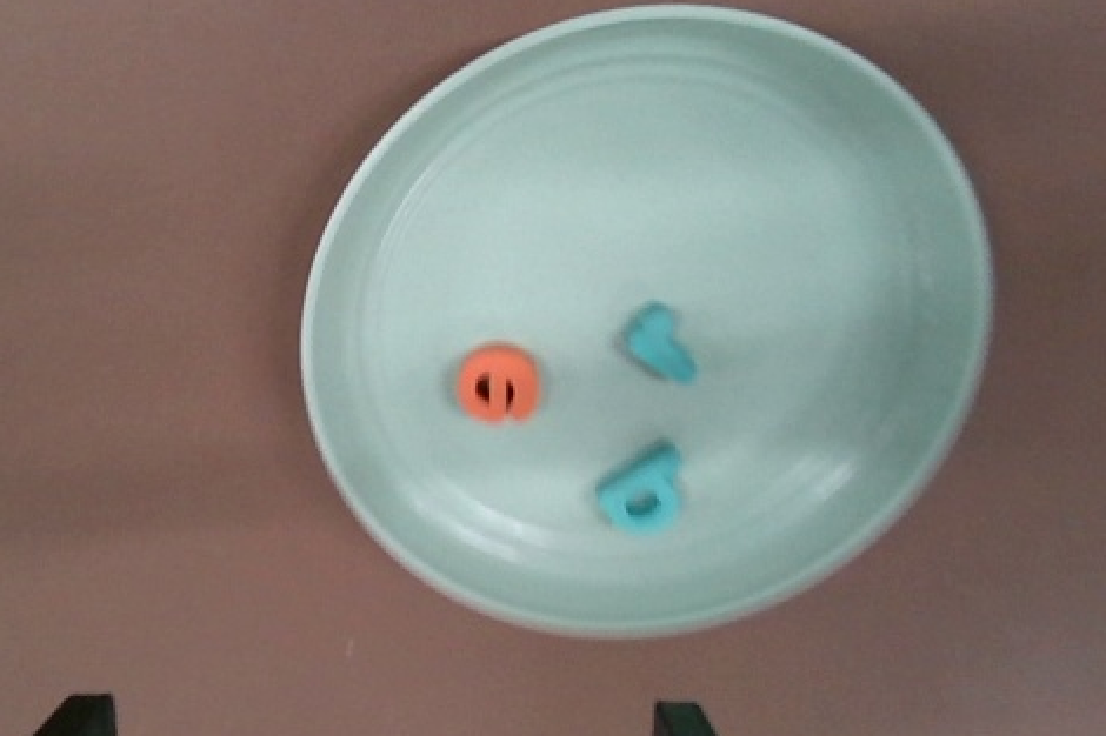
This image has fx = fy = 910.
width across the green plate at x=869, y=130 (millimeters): 197
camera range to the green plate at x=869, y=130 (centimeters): 24
